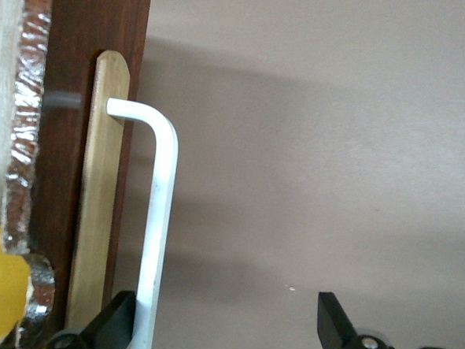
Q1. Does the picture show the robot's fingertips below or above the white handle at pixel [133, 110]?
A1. below

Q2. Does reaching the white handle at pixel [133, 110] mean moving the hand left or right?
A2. left

